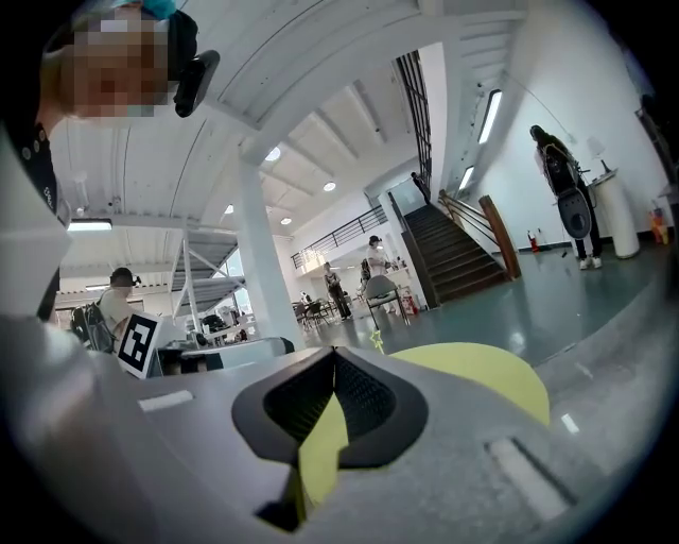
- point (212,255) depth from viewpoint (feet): 5.1
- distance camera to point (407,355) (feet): 1.8
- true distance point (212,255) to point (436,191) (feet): 17.4
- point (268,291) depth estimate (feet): 3.8
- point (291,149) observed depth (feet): 15.8
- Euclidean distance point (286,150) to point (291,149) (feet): 0.6
